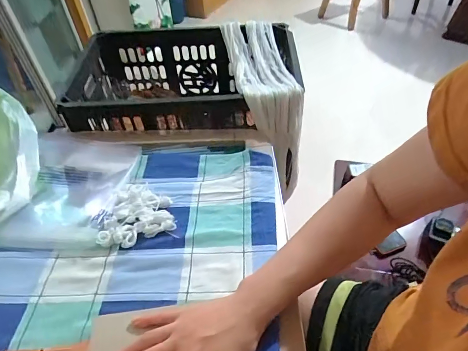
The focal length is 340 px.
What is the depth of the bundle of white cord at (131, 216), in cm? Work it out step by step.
Endpoints: (97, 223), (176, 223)
True span: about 11.0 cm
Span in the image = 176 - 97 = 79 px
Depth = focal length * true span / span in the image = 340 * 11.0 / 79 = 47.3 cm
